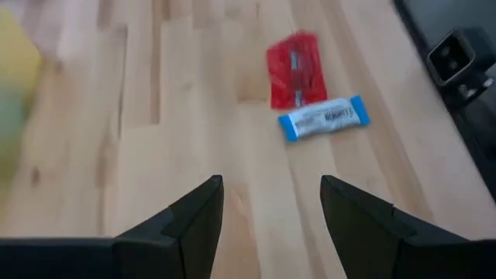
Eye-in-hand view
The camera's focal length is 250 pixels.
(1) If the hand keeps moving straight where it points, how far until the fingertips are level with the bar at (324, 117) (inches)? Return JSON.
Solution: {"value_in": 6.3}
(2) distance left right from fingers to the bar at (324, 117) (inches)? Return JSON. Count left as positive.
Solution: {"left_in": -2.6}
